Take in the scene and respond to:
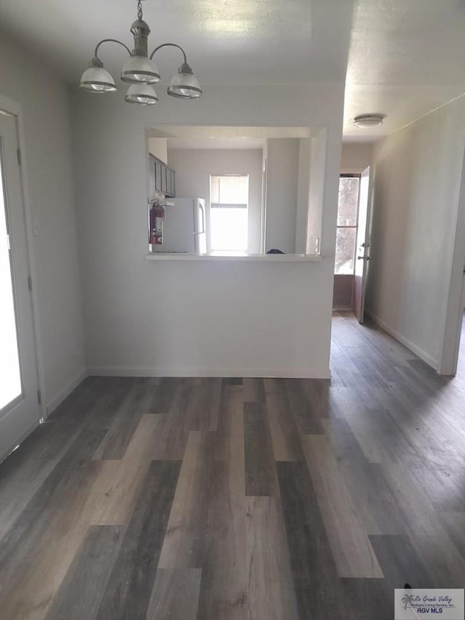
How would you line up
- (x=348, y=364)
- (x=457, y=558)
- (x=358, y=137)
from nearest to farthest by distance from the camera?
(x=457, y=558), (x=348, y=364), (x=358, y=137)

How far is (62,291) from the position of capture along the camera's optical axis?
3363 millimetres

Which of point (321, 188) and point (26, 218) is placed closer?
point (26, 218)

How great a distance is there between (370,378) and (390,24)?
2.78 meters

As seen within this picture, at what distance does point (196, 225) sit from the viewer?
4.94 metres

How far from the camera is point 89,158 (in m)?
3.52

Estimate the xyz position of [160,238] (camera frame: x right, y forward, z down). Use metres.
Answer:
(-0.67, 3.81, -0.67)

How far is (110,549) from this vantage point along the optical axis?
1844 millimetres

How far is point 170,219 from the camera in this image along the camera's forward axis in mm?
4795

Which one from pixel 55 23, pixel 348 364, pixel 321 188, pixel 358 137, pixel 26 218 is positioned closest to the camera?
pixel 55 23

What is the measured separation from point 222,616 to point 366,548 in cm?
72

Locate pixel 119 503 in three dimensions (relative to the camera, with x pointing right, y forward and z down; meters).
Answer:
(-0.59, 2.14, 1.01)

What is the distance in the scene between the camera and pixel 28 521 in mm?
2009

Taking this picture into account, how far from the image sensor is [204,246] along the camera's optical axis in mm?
5713

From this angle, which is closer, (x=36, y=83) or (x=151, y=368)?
(x=36, y=83)

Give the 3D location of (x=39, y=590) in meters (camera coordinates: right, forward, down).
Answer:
(-0.77, 1.64, 1.12)

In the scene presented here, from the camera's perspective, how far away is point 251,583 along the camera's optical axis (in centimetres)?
167

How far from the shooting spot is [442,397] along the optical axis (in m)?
3.48

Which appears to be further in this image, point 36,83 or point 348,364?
point 348,364

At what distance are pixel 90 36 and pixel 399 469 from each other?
3218mm

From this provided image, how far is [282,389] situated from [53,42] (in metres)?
3.03

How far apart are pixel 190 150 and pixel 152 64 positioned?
5.73m

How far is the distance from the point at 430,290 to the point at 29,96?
3.94 metres
